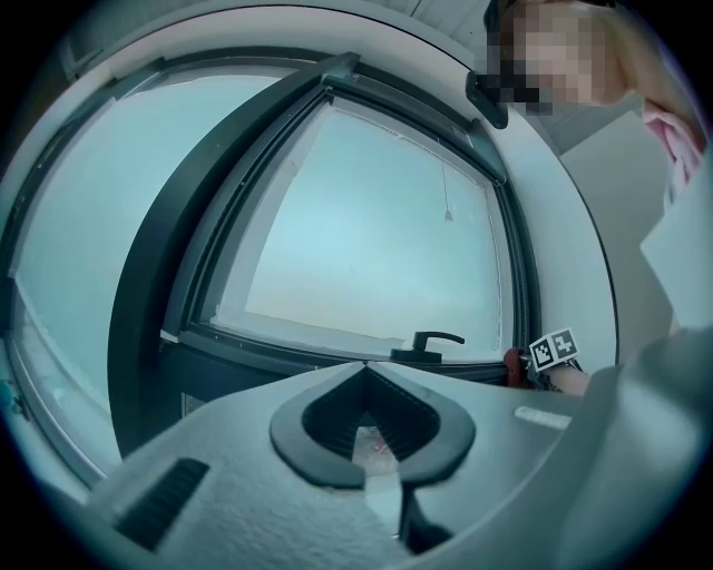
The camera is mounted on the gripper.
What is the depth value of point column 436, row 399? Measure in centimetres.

6.2cm.

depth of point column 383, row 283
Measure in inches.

13.9in.

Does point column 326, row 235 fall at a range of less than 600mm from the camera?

Yes.

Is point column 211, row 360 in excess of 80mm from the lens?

Yes.

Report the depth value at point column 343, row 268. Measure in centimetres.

33.2cm.

